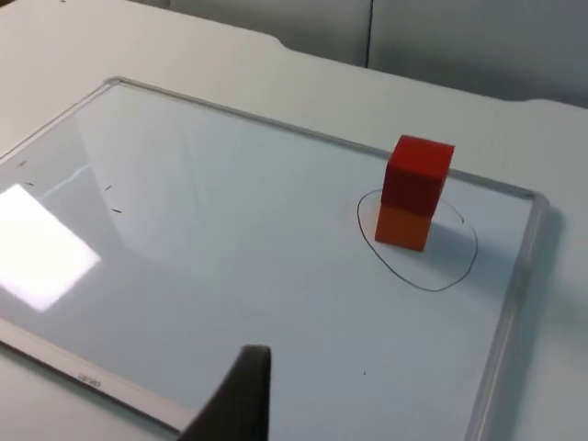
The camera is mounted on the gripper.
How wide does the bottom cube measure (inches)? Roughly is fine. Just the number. 2
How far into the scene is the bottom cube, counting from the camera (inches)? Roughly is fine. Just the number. 21
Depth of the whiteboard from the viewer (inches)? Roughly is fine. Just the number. 22
